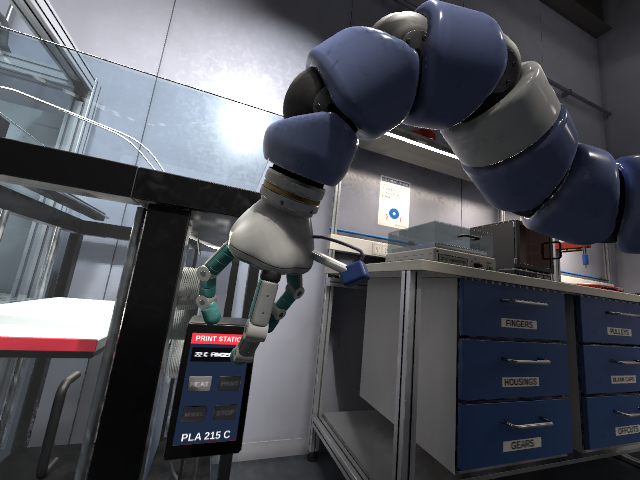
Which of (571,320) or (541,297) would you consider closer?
(541,297)

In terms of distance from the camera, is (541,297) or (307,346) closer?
(541,297)

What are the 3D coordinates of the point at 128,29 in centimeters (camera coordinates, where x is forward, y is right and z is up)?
(119.5, -85.0, 93.4)

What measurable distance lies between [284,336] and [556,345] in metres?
1.019

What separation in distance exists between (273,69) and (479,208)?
1545 millimetres

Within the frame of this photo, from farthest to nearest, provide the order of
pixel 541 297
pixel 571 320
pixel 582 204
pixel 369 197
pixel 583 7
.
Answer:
pixel 583 7 > pixel 369 197 > pixel 571 320 > pixel 541 297 > pixel 582 204

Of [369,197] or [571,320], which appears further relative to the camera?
[369,197]

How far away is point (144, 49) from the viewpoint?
1208 millimetres

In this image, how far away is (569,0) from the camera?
2.413 meters

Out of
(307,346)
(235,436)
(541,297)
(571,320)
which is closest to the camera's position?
(235,436)

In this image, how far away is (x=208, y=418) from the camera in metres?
0.391

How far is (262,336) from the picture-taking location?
234 millimetres

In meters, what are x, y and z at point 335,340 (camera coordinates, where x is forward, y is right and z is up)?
(1.344, 0.077, -0.502)

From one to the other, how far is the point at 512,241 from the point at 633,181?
1.162 m

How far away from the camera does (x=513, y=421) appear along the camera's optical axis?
776 mm

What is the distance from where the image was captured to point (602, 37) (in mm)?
2672

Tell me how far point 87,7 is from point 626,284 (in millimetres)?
3952

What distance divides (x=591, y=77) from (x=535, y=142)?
3665 mm

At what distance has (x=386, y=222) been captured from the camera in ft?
5.050

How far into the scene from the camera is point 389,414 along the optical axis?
0.979 m

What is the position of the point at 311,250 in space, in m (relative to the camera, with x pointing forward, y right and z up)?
(0.264, -0.008, -0.010)

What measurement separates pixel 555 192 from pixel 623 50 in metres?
3.811

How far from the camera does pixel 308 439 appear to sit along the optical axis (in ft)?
3.980
